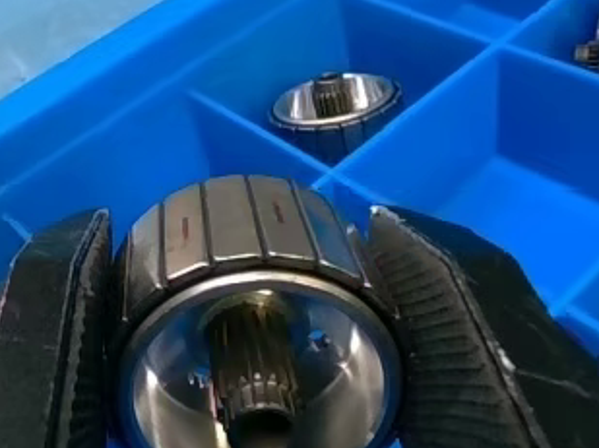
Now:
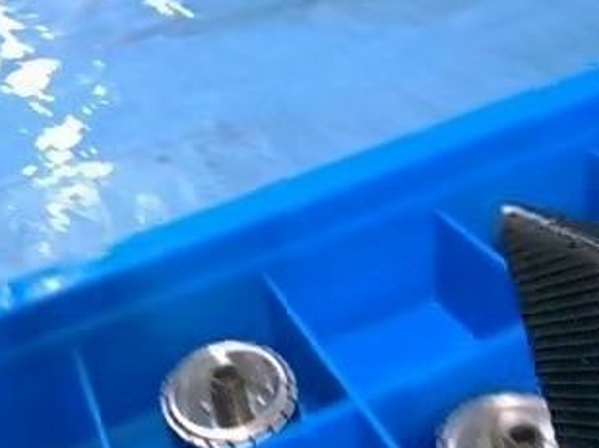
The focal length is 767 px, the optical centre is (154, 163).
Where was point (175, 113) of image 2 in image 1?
out of view
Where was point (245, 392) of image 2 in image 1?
hidden
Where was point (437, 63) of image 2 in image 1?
out of view
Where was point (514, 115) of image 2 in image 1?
out of view
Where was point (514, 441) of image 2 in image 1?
hidden
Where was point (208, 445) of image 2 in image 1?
out of view
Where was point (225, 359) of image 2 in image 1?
out of view
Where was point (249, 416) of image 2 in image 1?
hidden
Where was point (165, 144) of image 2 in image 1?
out of view
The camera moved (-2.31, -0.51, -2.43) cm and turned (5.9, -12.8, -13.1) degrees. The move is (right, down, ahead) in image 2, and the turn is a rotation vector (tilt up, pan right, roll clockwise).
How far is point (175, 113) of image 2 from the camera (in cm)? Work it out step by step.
In image 1: out of view, so can't triangulate
Estimated depth ≈ 38.3 cm
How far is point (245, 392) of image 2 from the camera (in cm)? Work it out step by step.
In image 1: hidden, so can't triangulate
Estimated depth ≈ 18.8 cm
